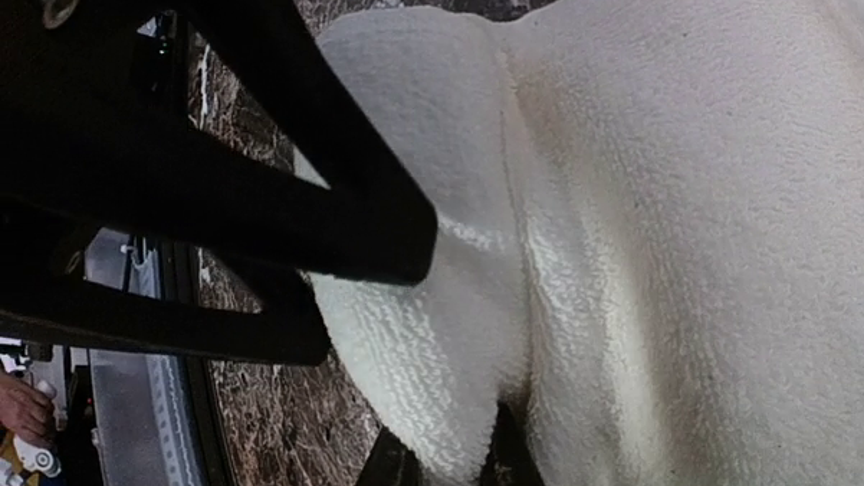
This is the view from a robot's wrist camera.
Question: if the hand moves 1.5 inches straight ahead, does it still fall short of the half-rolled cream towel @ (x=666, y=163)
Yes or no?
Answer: No.

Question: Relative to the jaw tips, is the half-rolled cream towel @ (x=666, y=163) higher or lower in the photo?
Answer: The half-rolled cream towel @ (x=666, y=163) is higher in the photo.

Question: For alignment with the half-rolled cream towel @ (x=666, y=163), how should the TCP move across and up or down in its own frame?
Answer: The alignment correction needed for the half-rolled cream towel @ (x=666, y=163) in the gripper frame is 2 inches to the right and 2 inches up.

